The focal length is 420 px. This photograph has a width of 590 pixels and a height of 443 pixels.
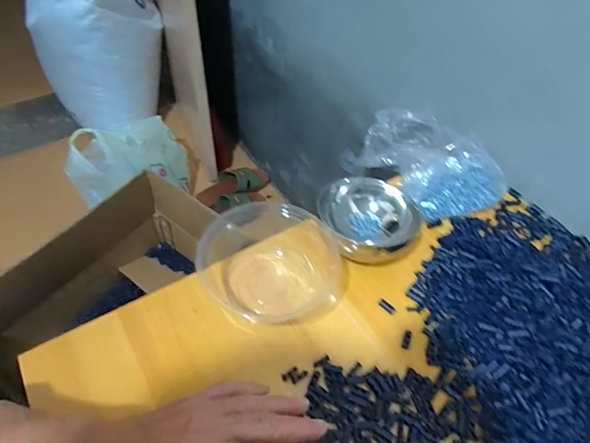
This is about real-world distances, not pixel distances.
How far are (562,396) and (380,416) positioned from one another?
0.504ft

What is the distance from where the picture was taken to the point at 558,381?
36.9 centimetres

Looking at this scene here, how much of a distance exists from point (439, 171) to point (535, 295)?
180 millimetres

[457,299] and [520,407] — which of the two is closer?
[520,407]

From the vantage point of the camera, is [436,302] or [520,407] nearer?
[520,407]

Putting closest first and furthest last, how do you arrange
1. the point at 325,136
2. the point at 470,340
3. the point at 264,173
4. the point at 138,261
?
the point at 470,340, the point at 138,261, the point at 325,136, the point at 264,173

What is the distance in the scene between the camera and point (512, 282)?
1.433 ft

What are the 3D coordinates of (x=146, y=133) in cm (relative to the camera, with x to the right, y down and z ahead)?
(-40.6, -24.1, 111.3)

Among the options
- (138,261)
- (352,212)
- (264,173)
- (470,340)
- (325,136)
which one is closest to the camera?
(470,340)

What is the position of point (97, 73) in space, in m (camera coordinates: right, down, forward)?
(-0.525, -0.391, 1.076)

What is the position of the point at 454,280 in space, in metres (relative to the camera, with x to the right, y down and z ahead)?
(0.169, 0.063, 0.450)

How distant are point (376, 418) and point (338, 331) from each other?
0.283 ft

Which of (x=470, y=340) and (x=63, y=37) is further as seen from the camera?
(x=63, y=37)

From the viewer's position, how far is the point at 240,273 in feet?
1.47

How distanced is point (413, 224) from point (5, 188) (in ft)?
4.03

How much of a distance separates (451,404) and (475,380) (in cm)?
3.2

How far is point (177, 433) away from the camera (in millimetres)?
266

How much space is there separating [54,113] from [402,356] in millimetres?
1352

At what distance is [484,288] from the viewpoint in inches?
17.25

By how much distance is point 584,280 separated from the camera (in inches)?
17.96

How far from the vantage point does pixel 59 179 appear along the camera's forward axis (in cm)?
121.6

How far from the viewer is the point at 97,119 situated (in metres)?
1.21

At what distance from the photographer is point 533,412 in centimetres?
36.2
